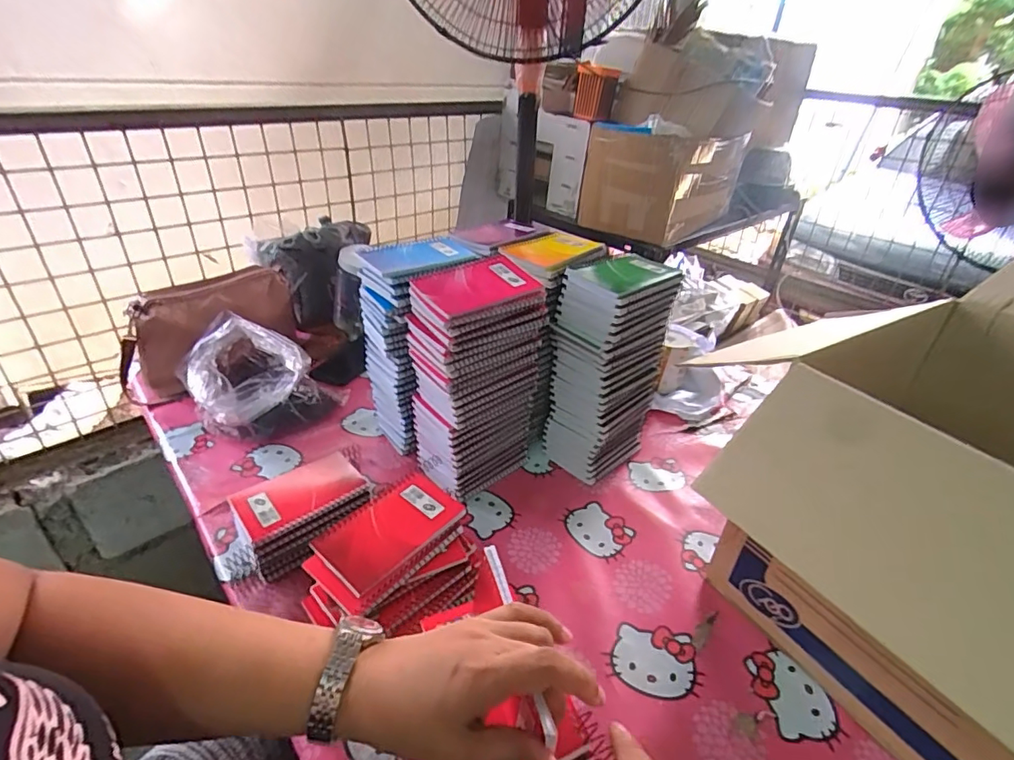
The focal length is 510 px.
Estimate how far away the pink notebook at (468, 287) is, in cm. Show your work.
Edge pixels: (420, 314), (538, 280)
Real size ~ 14.0 cm
Apparent size = sqrt((538 - 420)**2 + (314 - 280)**2) = 123 px
Distance from the camera = focal length * real size / apparent size = 510 * 14.0 / 123 = 58.0 cm
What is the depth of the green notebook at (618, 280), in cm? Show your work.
Edge pixels: (567, 289), (676, 268)
Real size ~ 13.8 cm
Apparent size = sqrt((676 - 567)**2 + (289 - 268)**2) = 111 px
Distance from the camera = focal length * real size / apparent size = 510 * 13.8 / 111 = 63.4 cm
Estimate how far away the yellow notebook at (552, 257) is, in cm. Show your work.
Edge pixels: (498, 252), (606, 250)
Real size ~ 14.7 cm
Apparent size = sqrt((606 - 498)**2 + (252 - 250)**2) = 108 px
Distance from the camera = focal length * real size / apparent size = 510 * 14.7 / 108 = 69.4 cm
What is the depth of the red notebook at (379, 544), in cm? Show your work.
Edge pixels: (336, 577), (448, 493)
Real size ~ 14.0 cm
Apparent size = sqrt((448 - 336)**2 + (577 - 493)**2) = 140 px
Distance from the camera = focal length * real size / apparent size = 510 * 14.0 / 140 = 51.0 cm
